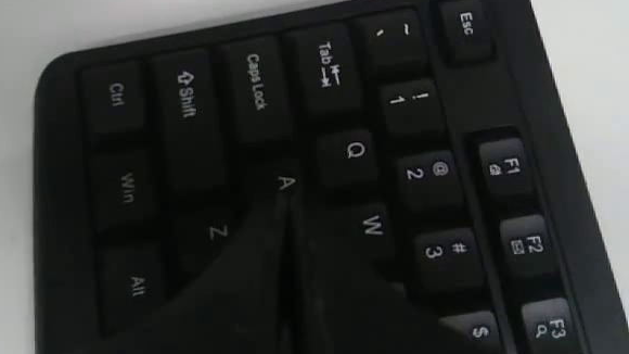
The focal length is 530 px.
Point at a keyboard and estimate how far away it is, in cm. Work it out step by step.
Pixel: (403, 108)
Edge pixels: (35, 182), (583, 182)
Apparent span = 583 - 35 = 548 px
True span ≈ 14.0 cm
Distance from the camera = focal length × true span / apparent span = 530 × 14.0 / 548 = 13.5 cm
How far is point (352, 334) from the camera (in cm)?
6.2
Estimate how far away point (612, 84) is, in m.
0.157
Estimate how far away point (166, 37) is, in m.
0.149
